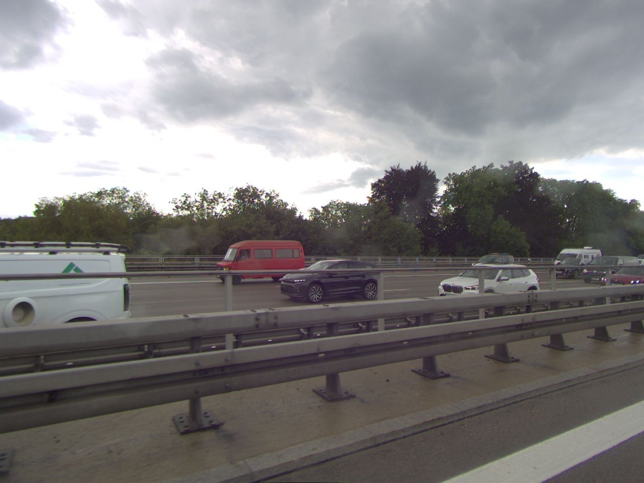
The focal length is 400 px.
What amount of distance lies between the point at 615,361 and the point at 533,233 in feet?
222

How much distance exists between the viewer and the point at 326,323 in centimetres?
371

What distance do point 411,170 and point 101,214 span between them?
5445 centimetres

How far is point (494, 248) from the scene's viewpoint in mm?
65305

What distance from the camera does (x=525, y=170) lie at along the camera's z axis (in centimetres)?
6888

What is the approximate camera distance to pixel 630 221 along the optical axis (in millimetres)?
80090

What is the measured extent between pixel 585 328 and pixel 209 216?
36.4m

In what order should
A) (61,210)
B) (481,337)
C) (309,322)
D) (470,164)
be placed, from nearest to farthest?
(309,322) → (481,337) → (61,210) → (470,164)

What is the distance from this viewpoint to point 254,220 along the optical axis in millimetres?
42663

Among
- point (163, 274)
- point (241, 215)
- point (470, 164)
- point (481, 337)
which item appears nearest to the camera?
point (163, 274)

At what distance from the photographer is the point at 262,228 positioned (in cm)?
4241

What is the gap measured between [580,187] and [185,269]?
87.9m

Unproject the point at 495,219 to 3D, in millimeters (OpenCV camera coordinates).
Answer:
(25636, -3038, 60229)

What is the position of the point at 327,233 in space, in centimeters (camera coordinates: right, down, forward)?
(70, -103, 5498)

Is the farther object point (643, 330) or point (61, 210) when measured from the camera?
point (61, 210)

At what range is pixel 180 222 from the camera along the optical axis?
39.8m

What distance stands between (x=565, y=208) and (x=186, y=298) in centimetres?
7873

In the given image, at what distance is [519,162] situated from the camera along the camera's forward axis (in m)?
68.1

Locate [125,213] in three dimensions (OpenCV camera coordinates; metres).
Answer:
(-25.02, -3.45, 49.38)

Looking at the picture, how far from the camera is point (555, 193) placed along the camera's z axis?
7865 cm

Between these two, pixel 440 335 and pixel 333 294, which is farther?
pixel 333 294

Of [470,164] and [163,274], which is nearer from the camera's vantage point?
[163,274]

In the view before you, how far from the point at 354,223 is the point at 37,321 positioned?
44300 millimetres
